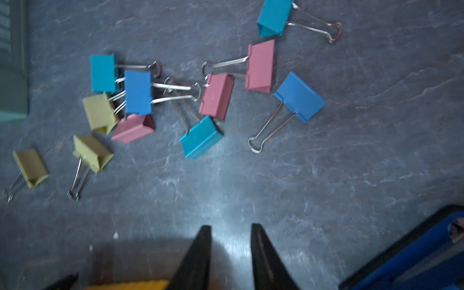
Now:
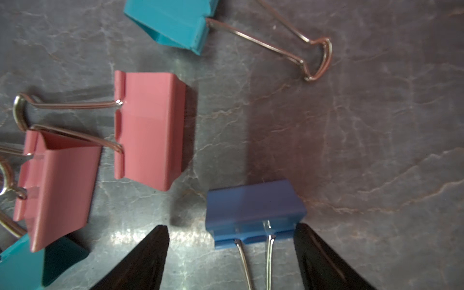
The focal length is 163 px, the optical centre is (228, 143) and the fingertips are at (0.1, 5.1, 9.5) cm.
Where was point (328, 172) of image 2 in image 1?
[348, 87]
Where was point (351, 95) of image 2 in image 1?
[356, 47]
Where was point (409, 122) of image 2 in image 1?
[393, 57]
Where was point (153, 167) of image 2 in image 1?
[264, 80]
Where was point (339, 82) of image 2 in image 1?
[348, 42]
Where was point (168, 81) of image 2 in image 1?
[271, 44]
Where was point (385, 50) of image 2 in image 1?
[372, 24]
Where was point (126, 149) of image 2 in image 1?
[250, 75]
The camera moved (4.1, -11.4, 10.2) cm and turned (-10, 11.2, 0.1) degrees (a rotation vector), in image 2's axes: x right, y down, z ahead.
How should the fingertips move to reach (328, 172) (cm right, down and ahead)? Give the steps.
Match in image 1: (348, 87)
Lens distortion: small, but non-square pixels can throw off triangulation
Estimated depth ≈ 10.2 cm
Right of the camera = (x − centre x) × depth ÷ focal length = (328 − 228) × 10.2 ÷ 163 = 6.3 cm
Down from the camera = (y − centre y) × depth ÷ focal length = (172 − 143) × 10.2 ÷ 163 = 1.8 cm
Offset = (right, down, depth) − fingertips = (6.3, 1.8, 10.2) − (0.1, 5.1, 9.5) = (6.2, -3.3, 0.7) cm
Would the fingertips close on that exact spot? no
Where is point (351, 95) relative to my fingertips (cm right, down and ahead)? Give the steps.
Match in image 1: (356, 47)
Lens distortion: small, but non-square pixels can throw off triangulation
Estimated depth ≈ 9.6 cm
Right of the camera ≈ 7.2 cm
Down from the camera ≈ -2.6 cm
Offset = (right, down, depth) − fingertips = (7.2, -2.6, 9.6) − (0.1, 5.1, 9.5) = (7.1, -7.7, 0.1) cm
Would the fingertips close on that exact spot? no
